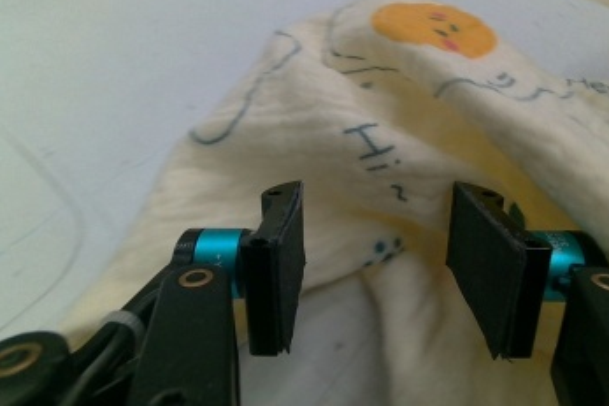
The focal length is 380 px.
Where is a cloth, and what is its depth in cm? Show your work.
Location: (388, 104)
Edges: (384, 343), (453, 8)
Size in the image = sqrt((453 - 384)**2 + (343 - 8)**2) = 342 px
Real size ~ 9.9 cm
Distance = focal length * real size / size in the image = 380 * 9.9 / 342 = 11.0 cm
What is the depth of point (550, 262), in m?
0.069
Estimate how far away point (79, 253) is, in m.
0.125
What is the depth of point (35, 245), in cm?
12.5
